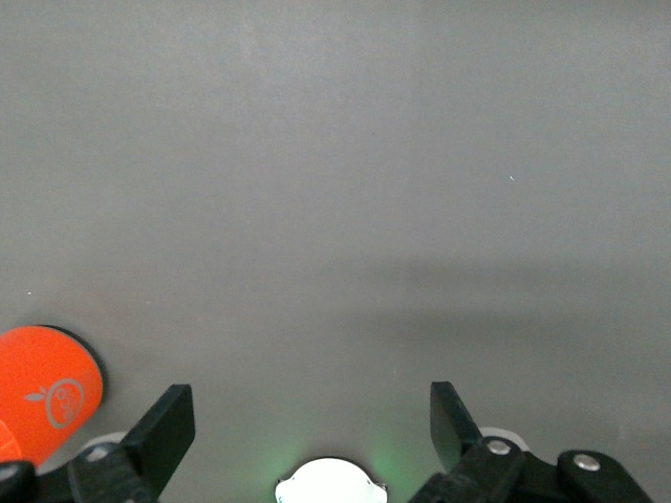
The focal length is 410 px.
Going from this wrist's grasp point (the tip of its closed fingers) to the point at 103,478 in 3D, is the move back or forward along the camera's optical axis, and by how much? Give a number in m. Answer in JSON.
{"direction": "back", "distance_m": 0.067}

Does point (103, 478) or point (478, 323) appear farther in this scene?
point (478, 323)

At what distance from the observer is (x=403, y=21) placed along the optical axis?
0.494 m

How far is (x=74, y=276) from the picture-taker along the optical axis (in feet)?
1.993

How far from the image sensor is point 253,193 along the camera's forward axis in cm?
56.1

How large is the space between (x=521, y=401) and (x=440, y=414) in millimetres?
572

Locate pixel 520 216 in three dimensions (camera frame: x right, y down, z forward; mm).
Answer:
(247, -54, 549)

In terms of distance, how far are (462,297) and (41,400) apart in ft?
1.919

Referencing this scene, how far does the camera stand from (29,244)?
0.597 m

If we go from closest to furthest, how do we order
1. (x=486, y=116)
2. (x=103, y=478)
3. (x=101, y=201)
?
1. (x=103, y=478)
2. (x=486, y=116)
3. (x=101, y=201)

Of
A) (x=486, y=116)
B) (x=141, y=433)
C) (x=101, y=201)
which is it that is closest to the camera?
(x=141, y=433)

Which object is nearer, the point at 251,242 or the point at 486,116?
the point at 486,116

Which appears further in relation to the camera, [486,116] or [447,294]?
[447,294]

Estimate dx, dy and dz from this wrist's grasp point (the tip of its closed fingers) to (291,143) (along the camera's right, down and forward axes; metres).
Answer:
(-0.052, -0.213, 0.377)

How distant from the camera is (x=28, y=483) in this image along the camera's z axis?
3.92 inches

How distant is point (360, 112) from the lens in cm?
52.6

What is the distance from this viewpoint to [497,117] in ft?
1.698

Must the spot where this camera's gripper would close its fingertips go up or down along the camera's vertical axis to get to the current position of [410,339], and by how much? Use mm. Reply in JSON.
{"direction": "down", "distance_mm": 62}

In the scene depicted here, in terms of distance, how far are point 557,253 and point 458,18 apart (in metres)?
0.333

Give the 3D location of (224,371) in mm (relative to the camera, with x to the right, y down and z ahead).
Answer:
(-179, 182, 638)

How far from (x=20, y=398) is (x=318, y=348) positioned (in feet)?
1.266

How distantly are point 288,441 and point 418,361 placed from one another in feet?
0.843

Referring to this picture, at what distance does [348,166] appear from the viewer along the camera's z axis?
545mm

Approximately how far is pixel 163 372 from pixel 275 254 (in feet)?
0.899

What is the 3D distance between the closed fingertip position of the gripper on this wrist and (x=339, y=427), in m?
0.533

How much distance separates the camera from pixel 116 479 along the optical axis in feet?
0.314

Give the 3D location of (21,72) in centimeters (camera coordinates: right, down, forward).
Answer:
(-42.0, -24.3, 53.4)
